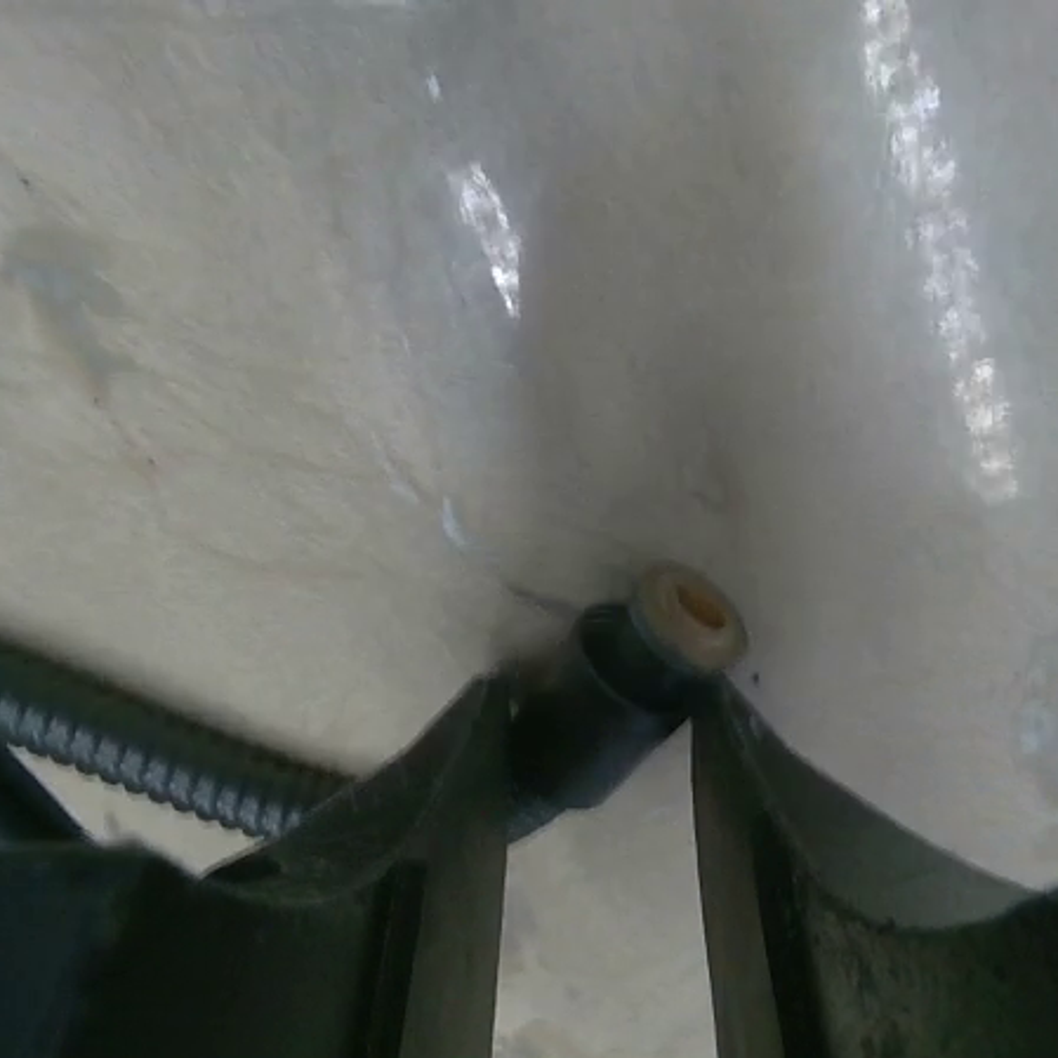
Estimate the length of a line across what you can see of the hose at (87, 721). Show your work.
Physical size: about 1.5 cm
Edge pixels: (72, 766), (101, 681)
Size in the image = sqrt((101 - 72)^2 + (766 - 681)^2) = 90 px
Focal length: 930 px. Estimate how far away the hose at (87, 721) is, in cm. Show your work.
Depth = focal length * physical size / size in the image = 930 * 1.5 / 90 = 15.5 cm
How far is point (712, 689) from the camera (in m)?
0.136
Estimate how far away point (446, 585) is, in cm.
14.5
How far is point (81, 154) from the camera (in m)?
0.117
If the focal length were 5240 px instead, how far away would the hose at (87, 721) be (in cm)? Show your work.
Depth = focal length * physical size / size in the image = 5240 * 1.5 / 90 = 87.3 cm
